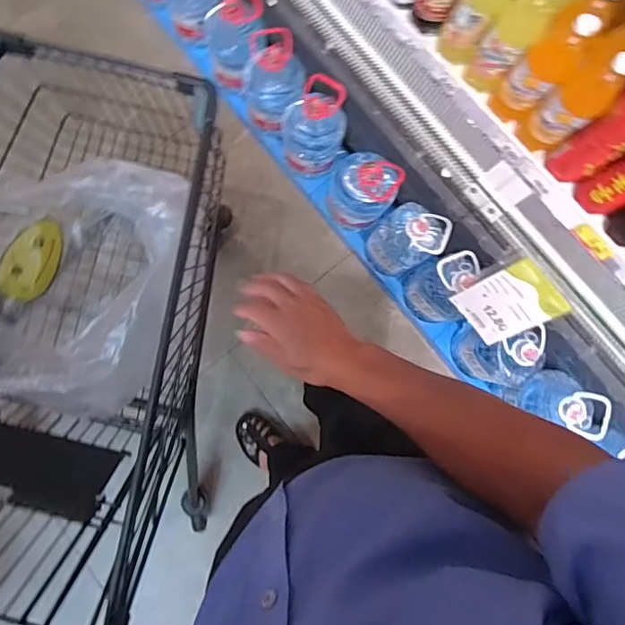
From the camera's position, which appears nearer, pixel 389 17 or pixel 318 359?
pixel 318 359

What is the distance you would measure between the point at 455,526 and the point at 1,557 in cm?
53.6

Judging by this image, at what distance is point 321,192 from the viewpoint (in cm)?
136.4

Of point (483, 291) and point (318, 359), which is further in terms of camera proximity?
point (483, 291)

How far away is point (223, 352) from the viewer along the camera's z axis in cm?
137.3

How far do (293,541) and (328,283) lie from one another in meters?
1.039

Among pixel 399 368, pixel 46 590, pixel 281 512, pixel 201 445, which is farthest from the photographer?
pixel 201 445

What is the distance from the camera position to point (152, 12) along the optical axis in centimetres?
133.8

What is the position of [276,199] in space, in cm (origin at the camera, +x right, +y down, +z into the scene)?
(-10.2, -32.5, 138.8)

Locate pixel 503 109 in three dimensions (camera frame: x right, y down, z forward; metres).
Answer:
(0.396, -0.424, 1.019)

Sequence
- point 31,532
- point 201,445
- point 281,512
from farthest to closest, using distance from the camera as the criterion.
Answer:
point 201,445 > point 31,532 > point 281,512

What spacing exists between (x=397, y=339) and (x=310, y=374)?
2.913 ft

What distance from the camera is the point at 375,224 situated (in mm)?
1282

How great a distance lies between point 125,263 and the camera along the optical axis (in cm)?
94.7

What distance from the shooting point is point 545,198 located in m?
1.066

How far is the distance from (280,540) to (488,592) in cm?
16.9

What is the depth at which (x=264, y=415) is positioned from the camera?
4.366 ft

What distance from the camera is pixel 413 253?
1.264 m

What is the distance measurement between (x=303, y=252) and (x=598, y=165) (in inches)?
28.48

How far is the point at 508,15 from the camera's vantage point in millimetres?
874

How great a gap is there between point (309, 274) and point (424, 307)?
32.5cm

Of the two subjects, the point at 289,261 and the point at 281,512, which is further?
the point at 289,261

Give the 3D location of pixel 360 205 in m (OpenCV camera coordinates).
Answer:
(0.121, -0.278, 1.263)
